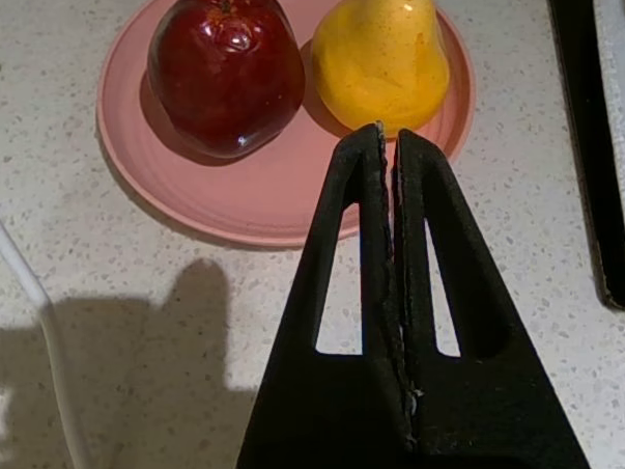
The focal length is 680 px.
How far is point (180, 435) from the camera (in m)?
0.292
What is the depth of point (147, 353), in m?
0.311
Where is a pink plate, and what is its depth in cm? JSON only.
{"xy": [246, 200], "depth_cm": 34.6}
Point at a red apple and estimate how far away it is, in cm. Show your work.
Position in the image: (223, 62)
Edges: (170, 9), (286, 125)
Size in pixels = sqrt((286 - 170)^2 + (125 - 9)^2) = 164 px
Physical size ≈ 7.6 cm
Distance from the camera = focal length * physical size / size in pixels = 680 * 7.6 / 164 = 31.5 cm
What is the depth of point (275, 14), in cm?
30.7
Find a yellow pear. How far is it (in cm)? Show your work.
Position in the image: (379, 55)
Edges: (312, 62), (443, 50)
Size in pixels = sqrt((443 - 312)^2 + (62 - 50)^2) = 132 px
Physical size ≈ 6.5 cm
Distance from the camera = focal length * physical size / size in pixels = 680 * 6.5 / 132 = 33.5 cm
